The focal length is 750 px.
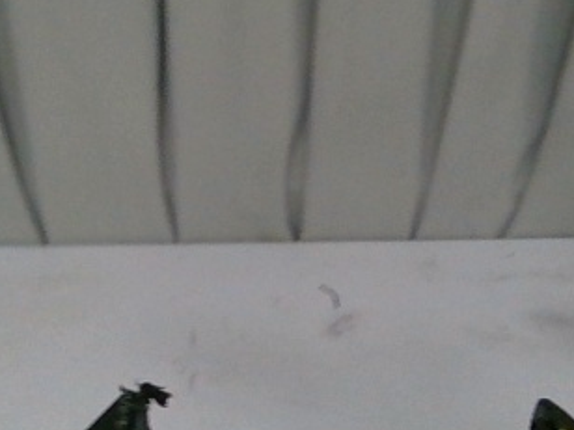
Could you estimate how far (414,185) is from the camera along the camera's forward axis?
0.66 meters

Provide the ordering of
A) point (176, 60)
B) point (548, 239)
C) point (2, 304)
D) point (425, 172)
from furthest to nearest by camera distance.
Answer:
point (548, 239), point (425, 172), point (2, 304), point (176, 60)

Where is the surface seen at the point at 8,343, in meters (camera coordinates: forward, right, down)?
(0.573, -0.219, 0.101)

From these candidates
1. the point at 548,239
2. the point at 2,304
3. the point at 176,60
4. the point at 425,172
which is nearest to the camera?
the point at 176,60

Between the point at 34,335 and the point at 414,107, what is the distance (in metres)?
0.36

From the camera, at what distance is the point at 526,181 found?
2.200 feet

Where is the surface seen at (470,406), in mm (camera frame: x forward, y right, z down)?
(526, 130, 136)

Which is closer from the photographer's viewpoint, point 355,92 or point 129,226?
point 355,92

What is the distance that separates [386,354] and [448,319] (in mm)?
70

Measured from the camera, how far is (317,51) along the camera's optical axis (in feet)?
1.88

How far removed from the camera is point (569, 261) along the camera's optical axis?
2.250 ft

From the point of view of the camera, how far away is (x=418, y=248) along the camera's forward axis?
0.70 m

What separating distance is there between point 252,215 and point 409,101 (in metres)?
0.17

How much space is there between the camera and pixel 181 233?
2.263ft

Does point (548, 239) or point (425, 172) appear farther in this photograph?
point (548, 239)

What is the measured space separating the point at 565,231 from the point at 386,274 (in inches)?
7.22

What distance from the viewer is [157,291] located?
63.3 centimetres

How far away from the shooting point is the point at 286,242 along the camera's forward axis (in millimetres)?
704

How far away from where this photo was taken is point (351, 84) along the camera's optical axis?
23.37 inches

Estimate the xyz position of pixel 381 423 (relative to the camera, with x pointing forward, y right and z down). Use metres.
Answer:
(0.511, 0.065, 0.144)

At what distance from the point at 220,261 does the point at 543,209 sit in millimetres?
298

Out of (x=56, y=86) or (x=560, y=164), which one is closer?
(x=56, y=86)

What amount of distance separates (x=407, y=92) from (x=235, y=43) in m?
0.14
